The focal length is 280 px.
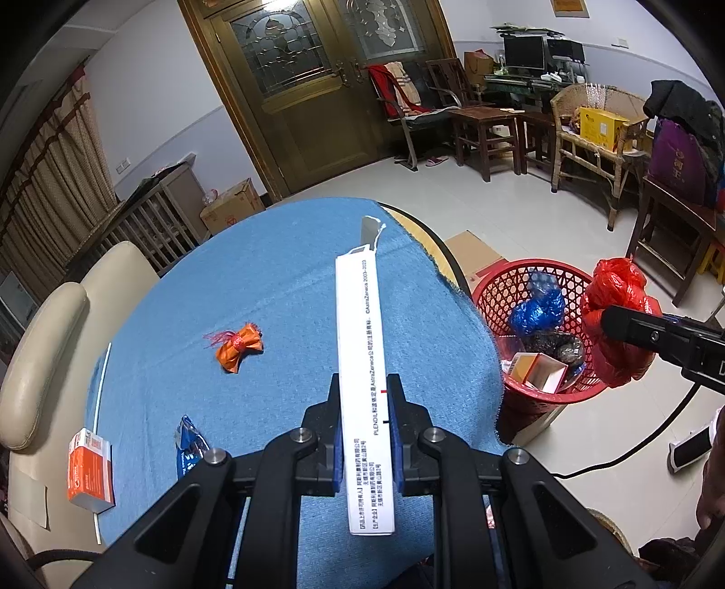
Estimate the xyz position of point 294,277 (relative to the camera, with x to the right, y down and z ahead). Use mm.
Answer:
(-109, -53, 441)

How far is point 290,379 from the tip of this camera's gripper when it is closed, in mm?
201

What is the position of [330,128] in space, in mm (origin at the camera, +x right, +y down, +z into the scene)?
(-294, -1685, 2170)

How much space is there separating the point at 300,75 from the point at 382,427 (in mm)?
2720

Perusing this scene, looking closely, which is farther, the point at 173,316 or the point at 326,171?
the point at 326,171

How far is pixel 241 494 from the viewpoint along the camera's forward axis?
6.1 cm

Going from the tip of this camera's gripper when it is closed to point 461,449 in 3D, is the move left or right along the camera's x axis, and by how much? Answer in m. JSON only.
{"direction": "right", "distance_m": 0.029}

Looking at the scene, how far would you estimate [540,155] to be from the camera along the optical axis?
158.6cm

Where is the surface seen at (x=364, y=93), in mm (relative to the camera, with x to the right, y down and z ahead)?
(20, -1985, 1974)

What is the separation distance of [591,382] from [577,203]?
1640 mm

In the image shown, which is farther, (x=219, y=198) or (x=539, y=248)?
(x=219, y=198)

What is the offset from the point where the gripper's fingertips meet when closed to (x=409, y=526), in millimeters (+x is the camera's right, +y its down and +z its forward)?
(39, 141, 43)

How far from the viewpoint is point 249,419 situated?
28.6 cm

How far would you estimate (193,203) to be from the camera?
1.872 m

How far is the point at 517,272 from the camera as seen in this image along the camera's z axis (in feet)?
1.281

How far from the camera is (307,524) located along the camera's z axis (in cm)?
19.1

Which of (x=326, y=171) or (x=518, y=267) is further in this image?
(x=326, y=171)

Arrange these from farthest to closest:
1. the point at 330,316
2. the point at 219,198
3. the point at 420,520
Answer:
the point at 219,198 > the point at 330,316 > the point at 420,520

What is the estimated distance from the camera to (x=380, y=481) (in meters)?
0.076

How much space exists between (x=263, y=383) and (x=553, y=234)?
1495 mm

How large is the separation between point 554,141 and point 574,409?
1.542 metres

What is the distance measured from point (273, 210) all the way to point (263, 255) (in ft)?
0.753

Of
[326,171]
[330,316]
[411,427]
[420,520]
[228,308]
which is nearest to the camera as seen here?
[411,427]

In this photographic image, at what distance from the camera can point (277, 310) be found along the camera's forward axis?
39.9 cm

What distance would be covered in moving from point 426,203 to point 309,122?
140.8 centimetres

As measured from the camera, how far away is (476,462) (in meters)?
0.068

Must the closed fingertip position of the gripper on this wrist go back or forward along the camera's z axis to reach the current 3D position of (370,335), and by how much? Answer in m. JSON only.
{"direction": "back", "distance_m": 0.040}
